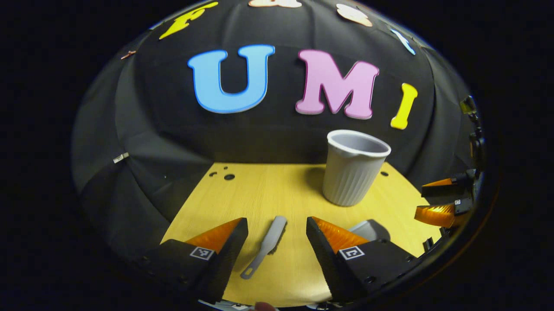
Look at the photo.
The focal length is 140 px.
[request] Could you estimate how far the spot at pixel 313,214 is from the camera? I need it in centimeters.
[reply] 33.9 cm
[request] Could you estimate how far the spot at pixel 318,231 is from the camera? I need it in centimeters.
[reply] 11.0 cm
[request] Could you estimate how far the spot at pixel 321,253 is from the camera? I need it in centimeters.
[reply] 8.4 cm
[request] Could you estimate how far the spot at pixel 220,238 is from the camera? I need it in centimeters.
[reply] 9.6 cm
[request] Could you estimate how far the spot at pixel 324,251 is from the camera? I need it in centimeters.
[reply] 8.1 cm
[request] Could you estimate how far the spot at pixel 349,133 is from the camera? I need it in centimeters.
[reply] 37.3 cm
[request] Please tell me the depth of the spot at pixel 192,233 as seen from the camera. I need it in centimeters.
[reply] 26.2 cm
